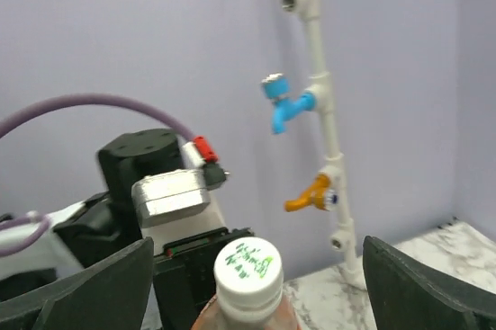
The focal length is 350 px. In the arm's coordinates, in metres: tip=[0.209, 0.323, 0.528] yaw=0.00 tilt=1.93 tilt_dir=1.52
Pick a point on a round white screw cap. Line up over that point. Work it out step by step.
Round white screw cap: at (247, 268)
Spot straight below the gripper: (265, 283)
Offset right in the image ≈ -0.008 m
Offset up in the image ≈ 0.003 m
Image right, in the arm's axes = (cos(yaw), sin(yaw)) = (cos(0.00), sin(0.00)) = (1.000, 0.000)
Image up, in the arm's axes = (-sin(yaw), cos(yaw)) = (0.000, 1.000)
Move = offset right × image right + offset up × image up = -0.008 × (1.000, 0.000) + 0.003 × (0.000, 1.000) = (-0.008, 0.003) m
Goal = tip + move = (0.209, 0.323) + (-0.008, 0.003) = (0.201, 0.326) m
Distance to move = √((-0.008)² + 0.003²) = 0.009 m
Lined up to begin with (within 0.02 m)? 0.009 < 0.02, so yes
